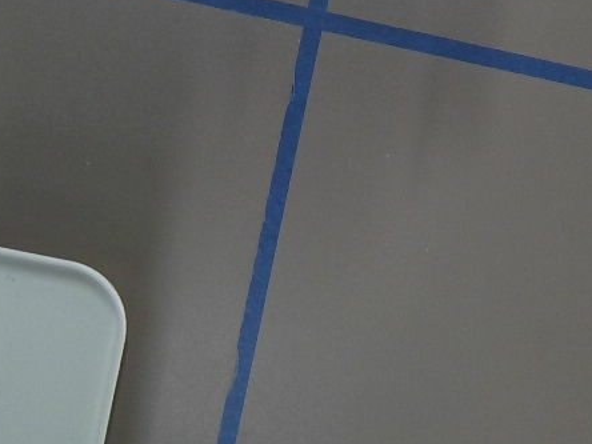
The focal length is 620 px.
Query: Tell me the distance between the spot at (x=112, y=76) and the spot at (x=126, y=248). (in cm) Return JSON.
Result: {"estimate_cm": 9.1}
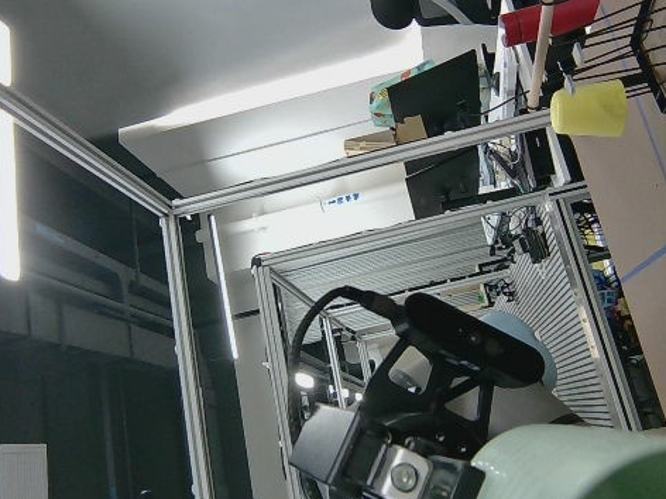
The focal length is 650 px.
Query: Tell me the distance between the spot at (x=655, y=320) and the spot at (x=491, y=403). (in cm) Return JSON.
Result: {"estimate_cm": 92.0}
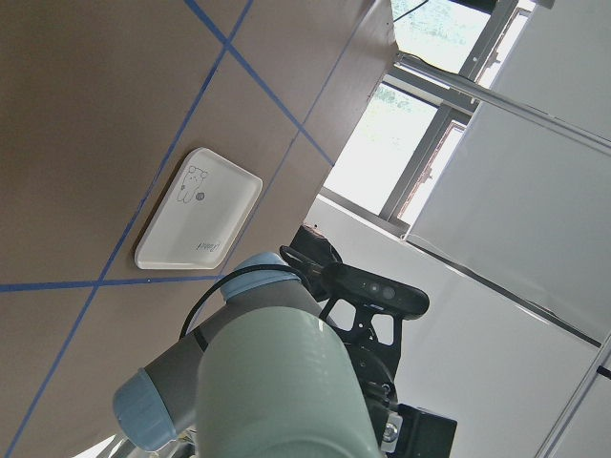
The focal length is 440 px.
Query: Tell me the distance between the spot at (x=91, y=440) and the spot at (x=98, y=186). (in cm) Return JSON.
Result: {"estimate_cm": 63.2}
